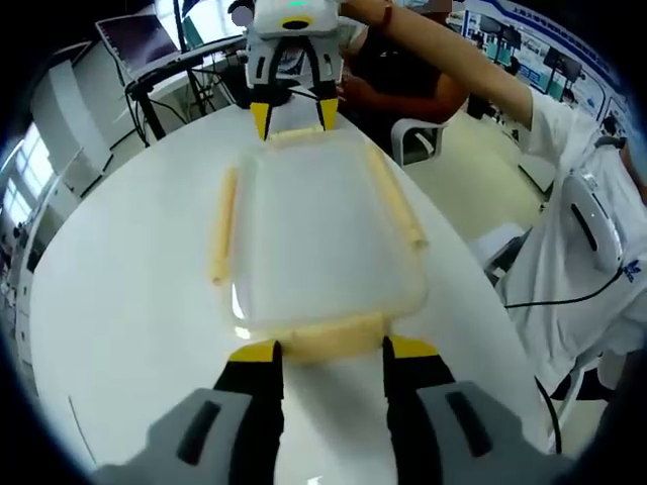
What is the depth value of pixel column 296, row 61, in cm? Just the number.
82.6
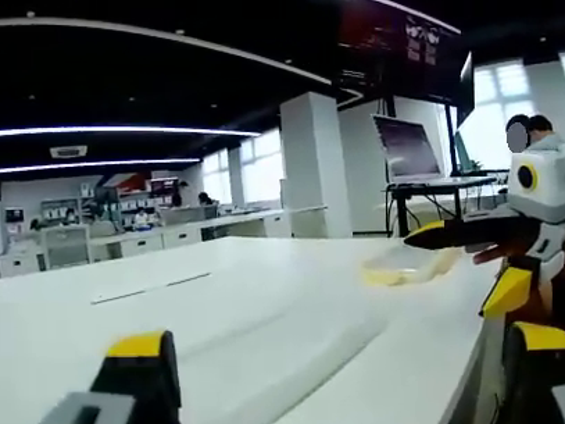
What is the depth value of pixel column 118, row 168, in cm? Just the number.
570.6
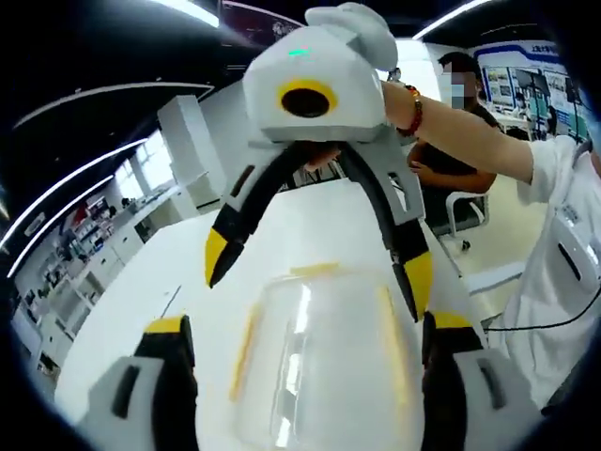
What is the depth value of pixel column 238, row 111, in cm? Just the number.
383.3
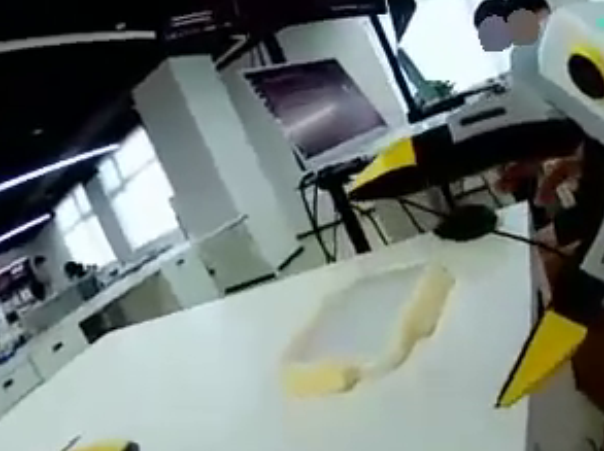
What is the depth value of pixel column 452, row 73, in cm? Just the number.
408.4
